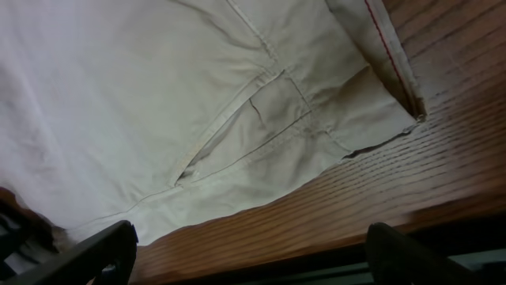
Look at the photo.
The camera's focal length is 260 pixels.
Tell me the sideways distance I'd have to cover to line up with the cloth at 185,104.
The TCP must translate sideways to align with the cloth at 185,104, by 4.9 centimeters to the left.

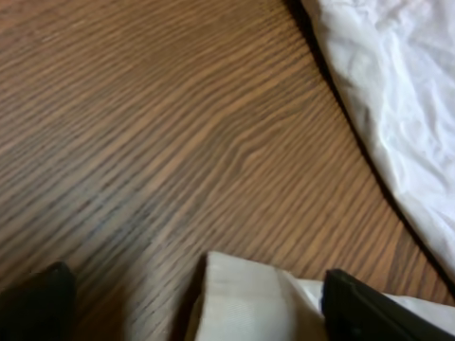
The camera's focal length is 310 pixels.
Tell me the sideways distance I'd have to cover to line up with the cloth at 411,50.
The TCP must translate sideways to align with the cloth at 411,50, by 13.1 centimeters to the right.

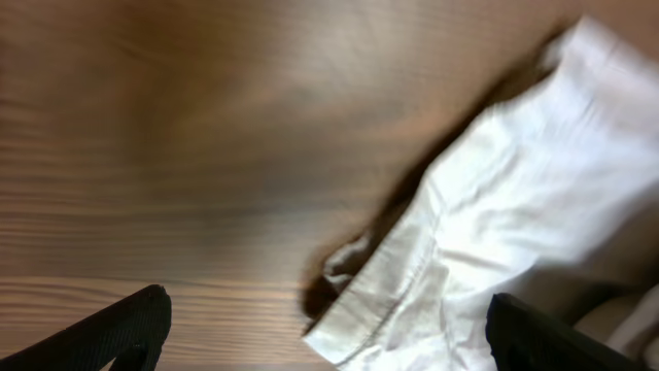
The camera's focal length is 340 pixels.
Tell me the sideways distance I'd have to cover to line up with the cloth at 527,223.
The TCP must translate sideways to align with the cloth at 527,223, by 12.5 centimeters to the right.

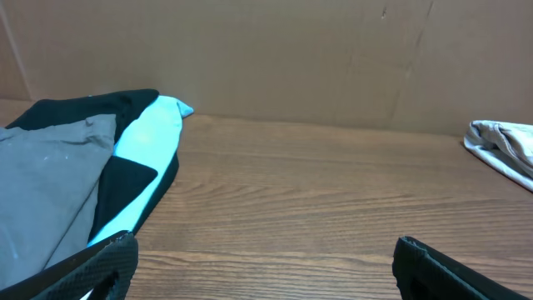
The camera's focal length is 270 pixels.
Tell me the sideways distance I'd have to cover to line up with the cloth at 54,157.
The TCP must translate sideways to align with the cloth at 54,157, by 26.6 centimeters to the left.

